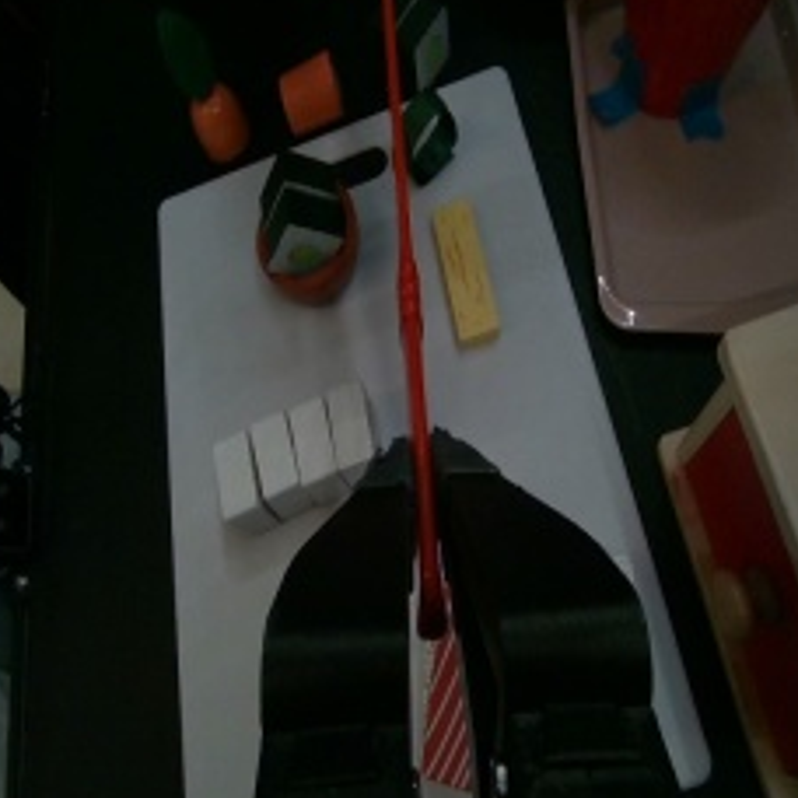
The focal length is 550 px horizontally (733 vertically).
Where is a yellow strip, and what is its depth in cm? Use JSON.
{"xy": [463, 260], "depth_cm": 35.3}
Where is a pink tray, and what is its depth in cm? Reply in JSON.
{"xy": [743, 225], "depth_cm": 33.5}
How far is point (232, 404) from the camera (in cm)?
36.5
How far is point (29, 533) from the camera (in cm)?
35.9
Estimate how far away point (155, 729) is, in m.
0.308
